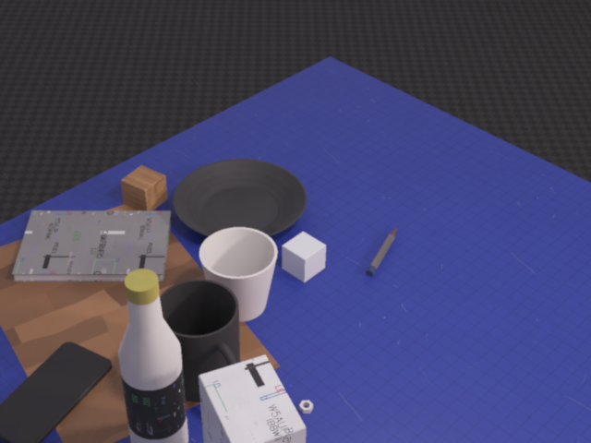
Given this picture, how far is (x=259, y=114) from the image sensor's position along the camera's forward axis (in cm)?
149.8

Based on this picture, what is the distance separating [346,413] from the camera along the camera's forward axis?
1.036 m

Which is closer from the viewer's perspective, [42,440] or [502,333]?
[42,440]

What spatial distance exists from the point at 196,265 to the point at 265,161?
215 mm

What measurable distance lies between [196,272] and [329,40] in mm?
2213

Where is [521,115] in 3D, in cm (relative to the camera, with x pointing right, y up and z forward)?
(70.0, 32.8, 293.7)

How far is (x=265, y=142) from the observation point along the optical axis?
4.720 feet

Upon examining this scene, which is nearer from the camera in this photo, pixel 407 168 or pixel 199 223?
pixel 199 223

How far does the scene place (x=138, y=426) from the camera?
0.946 m

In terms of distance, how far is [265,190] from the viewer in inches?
52.65

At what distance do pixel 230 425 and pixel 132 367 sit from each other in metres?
0.132

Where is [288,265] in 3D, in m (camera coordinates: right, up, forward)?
(-0.009, -0.056, 1.203)

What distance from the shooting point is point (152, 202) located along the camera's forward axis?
129.5 cm

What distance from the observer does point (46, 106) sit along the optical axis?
2932mm

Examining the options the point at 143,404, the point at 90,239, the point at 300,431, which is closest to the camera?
the point at 300,431

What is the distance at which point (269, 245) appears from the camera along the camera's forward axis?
1.135 metres

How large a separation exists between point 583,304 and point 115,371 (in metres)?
0.574
